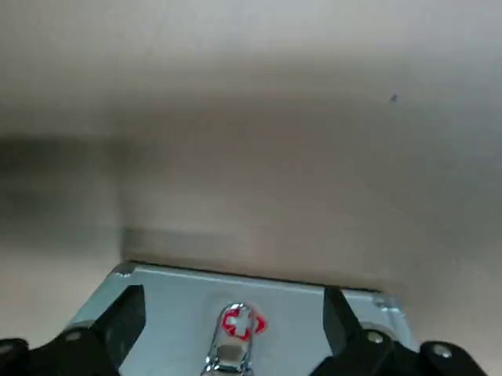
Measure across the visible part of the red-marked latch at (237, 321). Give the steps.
Actual size ≈ 3.0 cm
Edges: (223, 316), (264, 331)
Size in the image = √((264 − 223)² + (331 − 316)²) = 44 px
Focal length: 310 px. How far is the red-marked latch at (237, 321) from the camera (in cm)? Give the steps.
Distance = focal length × actual size / size in the image = 310 × 3.0 / 44 = 21.1 cm
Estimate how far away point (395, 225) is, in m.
0.23
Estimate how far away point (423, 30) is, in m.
0.17
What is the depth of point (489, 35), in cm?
17.1
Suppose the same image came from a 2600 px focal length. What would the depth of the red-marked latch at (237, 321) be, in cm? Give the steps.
Distance = focal length × actual size / size in the image = 2600 × 3.0 / 44 = 177.3 cm
